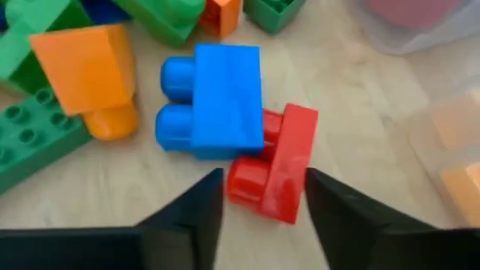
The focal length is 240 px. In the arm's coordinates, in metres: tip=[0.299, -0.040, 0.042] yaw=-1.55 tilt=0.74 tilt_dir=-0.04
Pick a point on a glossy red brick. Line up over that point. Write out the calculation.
Glossy red brick: pixel (274, 174)
Spot straight below the gripper: (260, 183)
Gap right in the picture ~ 0.007 m
Gap up in the picture ~ 0.004 m
Picture right, in the arm's axes = (cos(yaw), sin(yaw)) = (cos(-1.55), sin(-1.55)) = (0.021, -1.000)
Picture up, in the arm's axes = (-sin(yaw), cos(yaw)) = (1.000, 0.021)
Move = gap right * picture right + gap up * picture up = 0.007 * (0.021, -1.000) + 0.004 * (1.000, 0.021) = (0.004, -0.007) m
Goal = tip + move = (0.299, -0.040) + (0.004, -0.007) = (0.303, -0.047) m
Length of the move = sqrt(0.004**2 + (-0.007)**2) = 0.008 m
Lined up already (within 0.02 m)? 0.008 < 0.02, so yes
